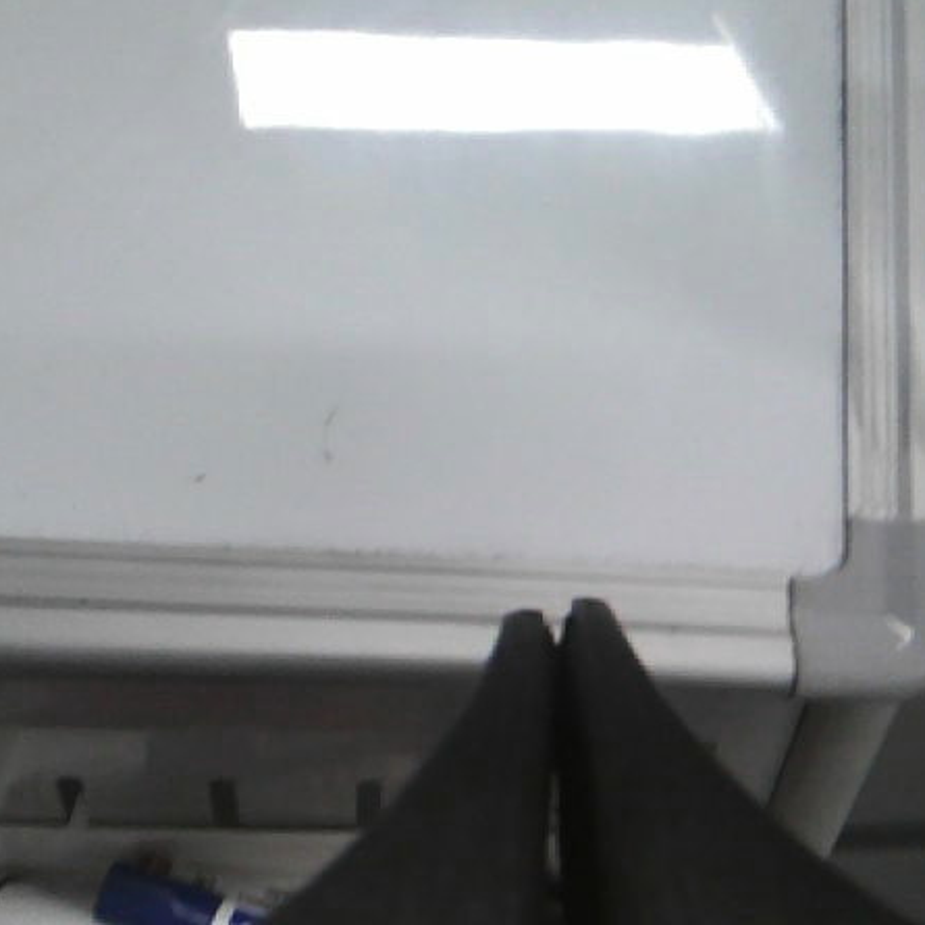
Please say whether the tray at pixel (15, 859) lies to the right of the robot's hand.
no
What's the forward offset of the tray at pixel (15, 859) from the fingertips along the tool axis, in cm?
14
